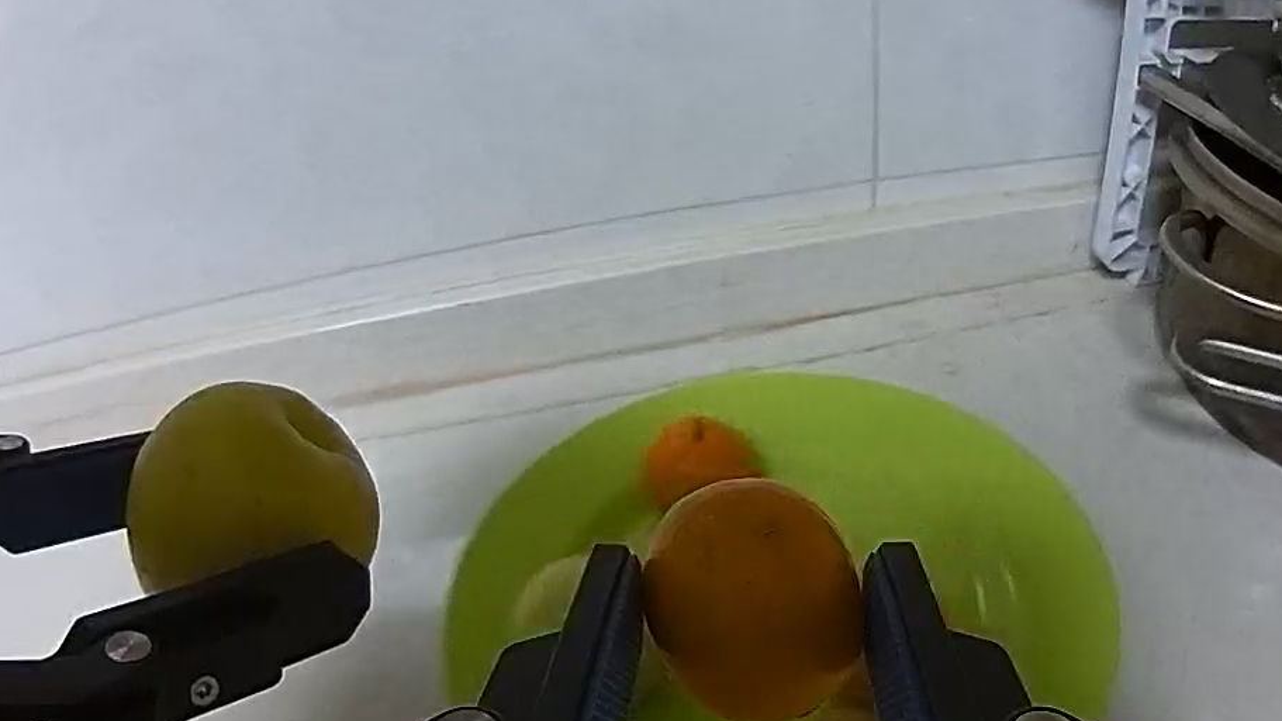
the orange at [750, 575] - width: 3 centimetres
